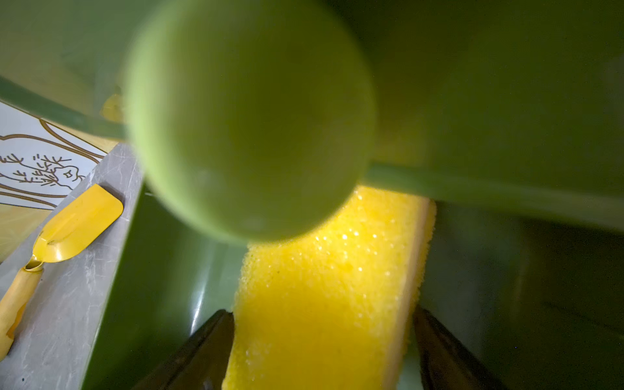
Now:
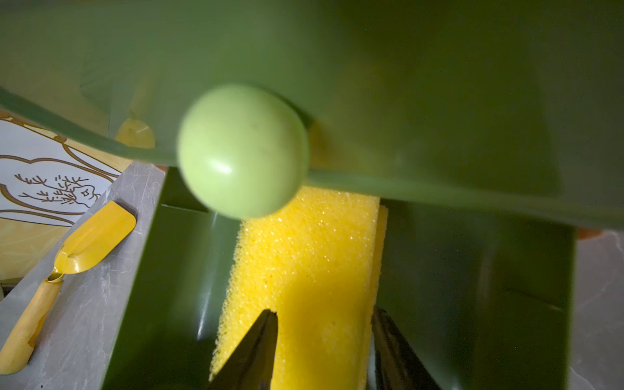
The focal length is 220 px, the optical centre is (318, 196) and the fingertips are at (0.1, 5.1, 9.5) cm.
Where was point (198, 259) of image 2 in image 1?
[190, 255]
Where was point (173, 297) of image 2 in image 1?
[160, 297]
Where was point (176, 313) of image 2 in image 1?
[164, 314]
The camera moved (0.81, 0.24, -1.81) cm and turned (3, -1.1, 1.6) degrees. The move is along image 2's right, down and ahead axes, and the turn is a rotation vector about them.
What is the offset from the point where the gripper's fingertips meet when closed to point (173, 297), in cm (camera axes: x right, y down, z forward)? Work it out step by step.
Same point in image 1: (160, 297)
Lens distortion: small
Corrected for the turn = (160, 297) rotated by (-3, 1.1, -1.6) degrees = (165, 314)
Disparity in y = 314 - 297 = 17 px
Pixels from centre = 314 - 196 = 118 px
Depth = (focal length * move down - pixels from centre * move ahead) / disparity = (220 * 0.24 - 118 * (-1.81)) / 17 = (52.8 - (-213.58)) / 17 = 266.38 / 17 = 15.7 cm
Right of the camera ≈ -10.4 cm
Down from the camera ≈ 6.7 cm
From the fingertips = (right, down, depth) - fingertips = (-10.4, 6.7, 15.7) - (0.1, 5.1, 9.5) = (-10.5, 1.6, 6.2) cm
Between the fingers? no
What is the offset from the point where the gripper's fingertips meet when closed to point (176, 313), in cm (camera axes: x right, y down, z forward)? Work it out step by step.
Same point in image 1: (164, 314)
Lens distortion: small
Corrected for the turn = (164, 314) rotated by (-3, 1.1, -1.6) degrees = (169, 332)
Disparity in y = 332 - 313 = 19 px
Pixels from centre = 332 - 196 = 136 px
Depth = (focal length * move down - pixels from centre * move ahead) / disparity = (220 * 0.24 - 136 * (-1.81)) / 19 = (52.8 - (-246.16)) / 19 = 298.96 / 19 = 15.7 cm
Right of the camera ≈ -10.2 cm
Down from the camera ≈ 7.8 cm
From the fingertips = (right, down, depth) - fingertips = (-10.2, 7.8, 15.7) - (0.1, 5.1, 9.5) = (-10.3, 2.7, 6.2) cm
Between the fingers? no
